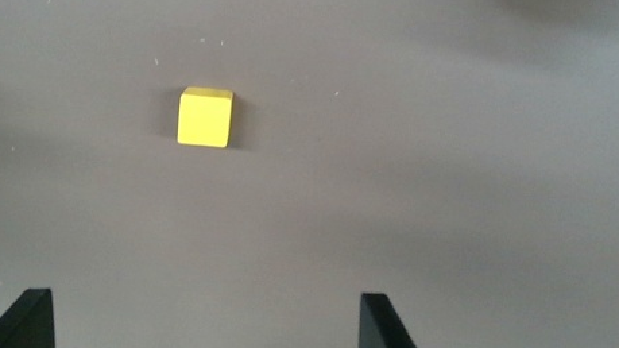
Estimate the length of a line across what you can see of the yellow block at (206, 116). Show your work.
Physical size ≈ 4.9 cm
Endpoints: (180, 114), (229, 119)
Apparent size = √((229 - 180)² + (119 - 114)²) = 49 px
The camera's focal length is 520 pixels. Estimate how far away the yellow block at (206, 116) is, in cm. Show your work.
Depth = focal length · physical size / apparent size = 520 · 4.9 / 49 = 52.0 cm
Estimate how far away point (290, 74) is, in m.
0.550
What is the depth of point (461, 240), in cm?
57.8
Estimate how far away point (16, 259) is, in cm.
61.6
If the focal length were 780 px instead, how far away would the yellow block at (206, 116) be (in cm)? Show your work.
Depth = focal length · physical size / apparent size = 780 · 4.9 / 49 = 78.0 cm
